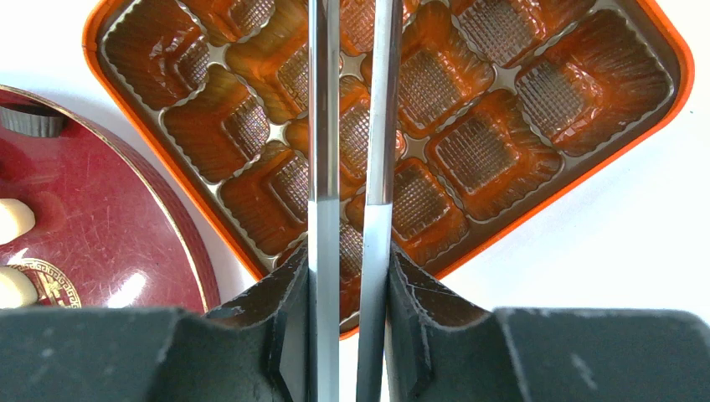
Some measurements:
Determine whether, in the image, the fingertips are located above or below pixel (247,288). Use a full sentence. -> The fingertips appear above pixel (247,288) in the image.
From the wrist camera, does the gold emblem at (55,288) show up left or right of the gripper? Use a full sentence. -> For alignment with the gold emblem at (55,288), the direction of travel is left.
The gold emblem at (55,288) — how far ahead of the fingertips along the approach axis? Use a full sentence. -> Looking down the gripper's axis, the fingertips are behind the gold emblem at (55,288) by 31 mm.
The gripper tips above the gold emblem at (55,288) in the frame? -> Yes.
